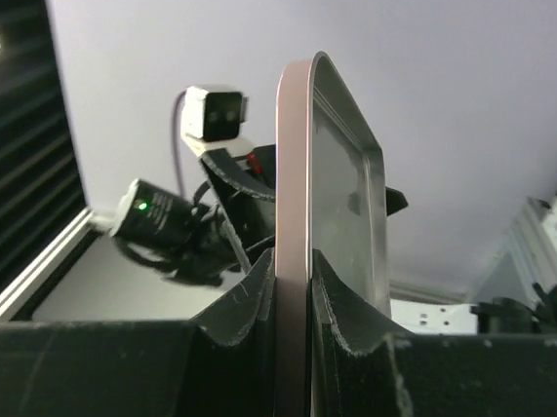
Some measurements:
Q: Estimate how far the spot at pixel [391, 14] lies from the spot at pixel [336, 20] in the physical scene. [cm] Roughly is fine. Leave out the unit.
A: 8
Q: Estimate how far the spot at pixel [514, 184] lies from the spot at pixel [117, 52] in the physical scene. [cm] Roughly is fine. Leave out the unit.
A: 74
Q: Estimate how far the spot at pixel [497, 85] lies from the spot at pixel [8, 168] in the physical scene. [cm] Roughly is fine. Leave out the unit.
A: 199
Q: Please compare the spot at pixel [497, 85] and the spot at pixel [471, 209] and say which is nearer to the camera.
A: spot at pixel [497, 85]
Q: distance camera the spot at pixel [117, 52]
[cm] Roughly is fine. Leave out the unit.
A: 67
